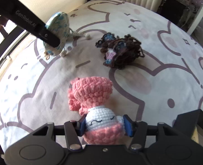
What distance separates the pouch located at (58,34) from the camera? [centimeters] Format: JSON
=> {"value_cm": 15.6}
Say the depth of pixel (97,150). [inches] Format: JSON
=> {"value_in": 2.0}
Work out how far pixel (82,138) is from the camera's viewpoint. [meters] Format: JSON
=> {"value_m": 0.159}
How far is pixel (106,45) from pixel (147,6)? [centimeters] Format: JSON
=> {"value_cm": 37.7}
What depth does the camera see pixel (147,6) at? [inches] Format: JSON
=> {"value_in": 13.7}
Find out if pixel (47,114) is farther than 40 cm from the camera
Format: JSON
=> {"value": false}
